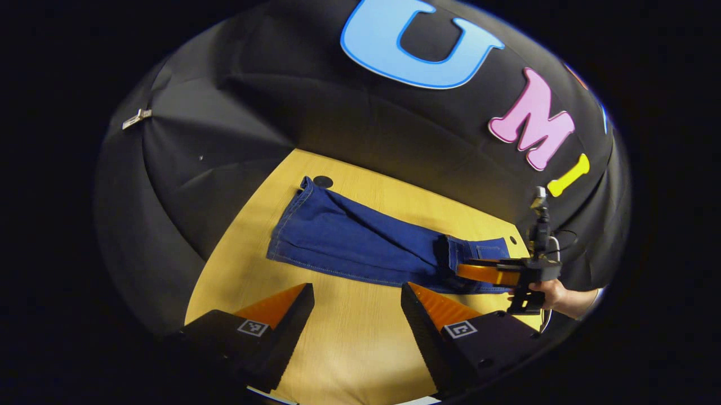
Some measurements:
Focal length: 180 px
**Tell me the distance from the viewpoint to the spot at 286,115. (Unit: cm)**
Close to 40.8 centimeters.

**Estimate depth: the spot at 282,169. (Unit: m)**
I'd estimate 0.480 meters.

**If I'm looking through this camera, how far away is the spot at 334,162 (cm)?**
Its depth is about 58.2 centimeters.

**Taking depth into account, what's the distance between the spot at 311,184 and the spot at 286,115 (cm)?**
I'd say 25.8 centimeters.

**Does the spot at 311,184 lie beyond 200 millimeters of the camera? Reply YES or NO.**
YES

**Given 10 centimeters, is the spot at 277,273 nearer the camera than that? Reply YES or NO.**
NO

